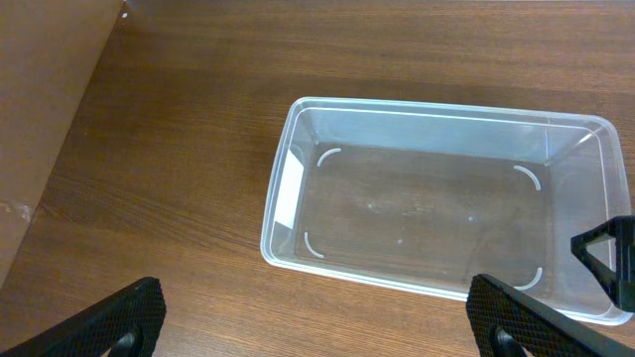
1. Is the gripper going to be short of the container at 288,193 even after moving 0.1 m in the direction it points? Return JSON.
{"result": true}
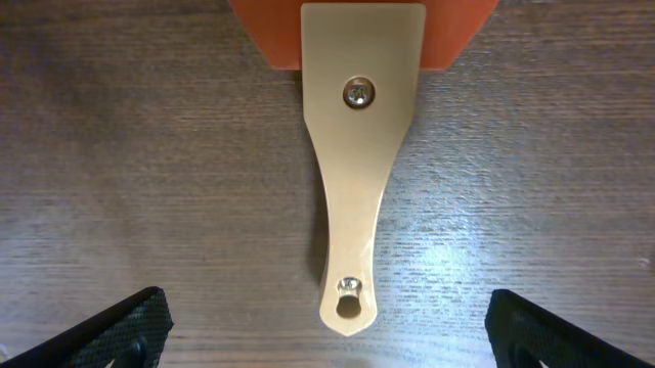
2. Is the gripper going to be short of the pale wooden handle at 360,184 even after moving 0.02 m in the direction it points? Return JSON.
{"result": true}
